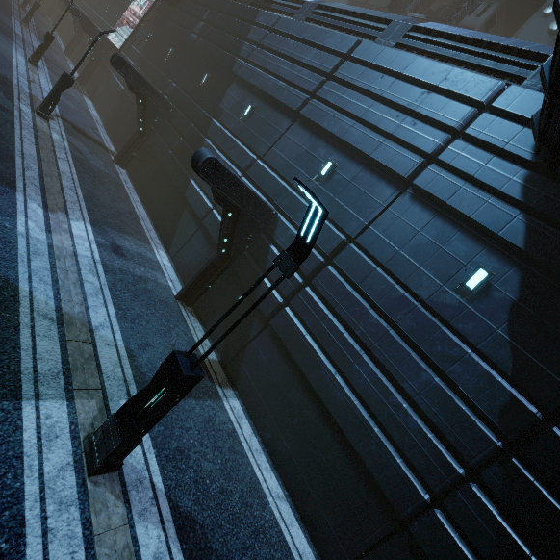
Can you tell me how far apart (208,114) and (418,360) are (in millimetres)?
15191

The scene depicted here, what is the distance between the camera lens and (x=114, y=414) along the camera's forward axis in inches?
206

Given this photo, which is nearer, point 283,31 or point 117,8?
point 283,31

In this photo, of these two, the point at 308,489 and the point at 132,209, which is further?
the point at 132,209

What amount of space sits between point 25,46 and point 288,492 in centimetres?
3493

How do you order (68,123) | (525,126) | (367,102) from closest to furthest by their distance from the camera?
(525,126)
(367,102)
(68,123)

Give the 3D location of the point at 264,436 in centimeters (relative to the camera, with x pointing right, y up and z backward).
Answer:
(-47, -456, -911)

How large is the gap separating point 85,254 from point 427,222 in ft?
33.4

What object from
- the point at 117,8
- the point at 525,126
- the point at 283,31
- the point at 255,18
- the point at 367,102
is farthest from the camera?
the point at 117,8

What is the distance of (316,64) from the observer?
41.3ft

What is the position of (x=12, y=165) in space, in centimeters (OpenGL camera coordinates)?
(-888, 379, -1005)

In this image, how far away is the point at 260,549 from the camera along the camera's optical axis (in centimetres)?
646

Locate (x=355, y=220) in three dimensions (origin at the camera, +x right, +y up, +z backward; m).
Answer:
(2.38, 1.88, -9.69)

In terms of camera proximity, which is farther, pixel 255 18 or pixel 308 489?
pixel 255 18

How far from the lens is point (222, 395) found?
30.7 ft

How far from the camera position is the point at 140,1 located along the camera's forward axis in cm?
2802

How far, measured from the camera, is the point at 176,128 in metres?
17.2

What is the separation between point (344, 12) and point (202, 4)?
13.0 metres

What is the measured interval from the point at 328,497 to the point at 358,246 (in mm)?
6806

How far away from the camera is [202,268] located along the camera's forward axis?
11.3m

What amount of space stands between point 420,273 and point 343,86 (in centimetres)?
820

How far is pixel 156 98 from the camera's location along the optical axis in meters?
17.2

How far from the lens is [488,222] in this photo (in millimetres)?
7538
